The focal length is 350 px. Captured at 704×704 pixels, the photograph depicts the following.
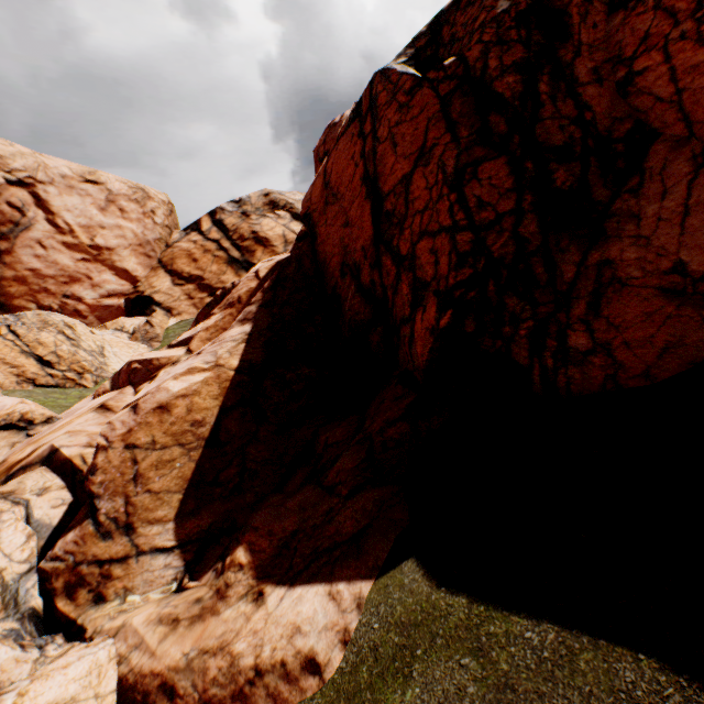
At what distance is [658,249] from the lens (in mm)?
7473

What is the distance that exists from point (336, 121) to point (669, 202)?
46.9 feet

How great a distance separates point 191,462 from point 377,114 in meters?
12.7

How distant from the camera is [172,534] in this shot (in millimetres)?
9617

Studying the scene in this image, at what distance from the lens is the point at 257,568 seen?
7660 mm

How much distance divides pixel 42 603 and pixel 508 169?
1602cm

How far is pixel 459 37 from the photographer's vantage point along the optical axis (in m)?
10.7

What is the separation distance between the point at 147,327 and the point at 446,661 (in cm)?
3248

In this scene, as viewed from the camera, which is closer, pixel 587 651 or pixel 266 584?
pixel 587 651

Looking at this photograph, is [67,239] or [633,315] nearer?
[633,315]

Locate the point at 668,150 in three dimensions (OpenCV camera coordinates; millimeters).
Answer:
(7019, -4480, 7812)

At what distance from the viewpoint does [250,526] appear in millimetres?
8383

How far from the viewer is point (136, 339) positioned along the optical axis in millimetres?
28891

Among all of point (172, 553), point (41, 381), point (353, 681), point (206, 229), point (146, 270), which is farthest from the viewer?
point (206, 229)

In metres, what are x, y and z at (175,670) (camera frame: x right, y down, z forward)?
(-3.33, 6.01, 6.64)

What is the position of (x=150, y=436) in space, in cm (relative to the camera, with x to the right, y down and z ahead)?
(-604, 252, 1053)

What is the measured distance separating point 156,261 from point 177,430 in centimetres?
3253

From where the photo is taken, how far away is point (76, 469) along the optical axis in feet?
39.6

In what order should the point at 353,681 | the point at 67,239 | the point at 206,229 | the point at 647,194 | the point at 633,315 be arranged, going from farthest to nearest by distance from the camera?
the point at 206,229 > the point at 67,239 > the point at 647,194 > the point at 633,315 > the point at 353,681

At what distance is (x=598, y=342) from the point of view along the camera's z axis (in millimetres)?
7383

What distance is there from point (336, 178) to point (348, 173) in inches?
37.3

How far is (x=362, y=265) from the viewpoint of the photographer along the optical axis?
12516 mm

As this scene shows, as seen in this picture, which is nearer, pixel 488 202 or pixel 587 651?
pixel 587 651
